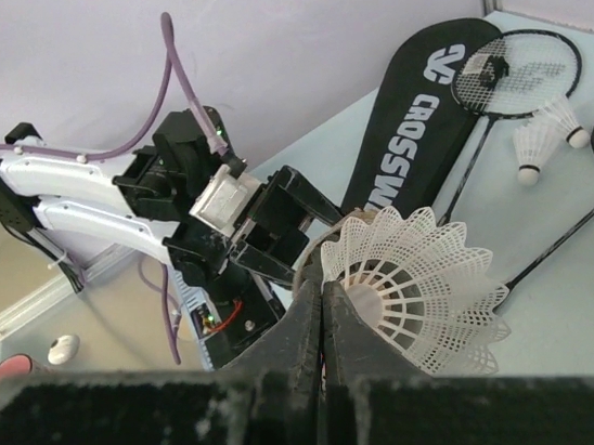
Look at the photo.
Input: Determine the additional camera distance of the point at 218,251 over the point at 248,205.
Output: Approx. 0.181m.
Input: How far is the point at 524,55 from the point at 202,342?
Output: Approx. 0.723m.
Input: Camera-to-point at 524,55 range?
Output: Approx. 0.803m.
Input: So how far away from us is the point at 111,228 in this picture?
Output: Approx. 0.614m.
